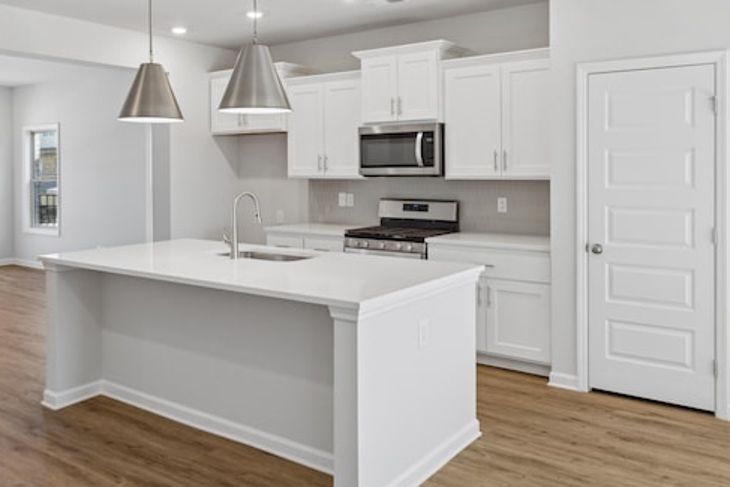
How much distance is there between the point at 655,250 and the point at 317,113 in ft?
9.43

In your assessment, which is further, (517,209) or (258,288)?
(517,209)

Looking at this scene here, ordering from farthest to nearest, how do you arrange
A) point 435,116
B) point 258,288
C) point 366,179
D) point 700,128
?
point 366,179 → point 435,116 → point 700,128 → point 258,288

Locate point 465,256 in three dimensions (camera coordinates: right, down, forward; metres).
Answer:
(0.69, 0.09, 4.65)

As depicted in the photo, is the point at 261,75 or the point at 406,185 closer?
the point at 261,75

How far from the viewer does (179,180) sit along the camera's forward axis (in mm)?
5921

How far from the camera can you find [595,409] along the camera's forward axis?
389cm

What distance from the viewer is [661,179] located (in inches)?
152

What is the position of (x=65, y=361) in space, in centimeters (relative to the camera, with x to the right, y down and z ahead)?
(-172, 68, 378)

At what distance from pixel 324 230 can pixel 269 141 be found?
53.2 inches

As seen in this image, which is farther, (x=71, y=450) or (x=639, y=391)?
(x=639, y=391)

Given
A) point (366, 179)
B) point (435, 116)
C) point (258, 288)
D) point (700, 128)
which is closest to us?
point (258, 288)

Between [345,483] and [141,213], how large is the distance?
5.82m

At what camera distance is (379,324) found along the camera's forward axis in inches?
105

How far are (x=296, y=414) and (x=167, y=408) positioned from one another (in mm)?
929

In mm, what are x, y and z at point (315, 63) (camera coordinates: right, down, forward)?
(-450, -1631, 6006)

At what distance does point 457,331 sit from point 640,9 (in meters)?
2.17

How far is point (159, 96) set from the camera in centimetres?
352

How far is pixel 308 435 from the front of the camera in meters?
3.09

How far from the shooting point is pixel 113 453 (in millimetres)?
3169

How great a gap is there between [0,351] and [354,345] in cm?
364

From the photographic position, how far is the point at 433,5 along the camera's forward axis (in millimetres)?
4871

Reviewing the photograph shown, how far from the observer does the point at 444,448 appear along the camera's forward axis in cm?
314
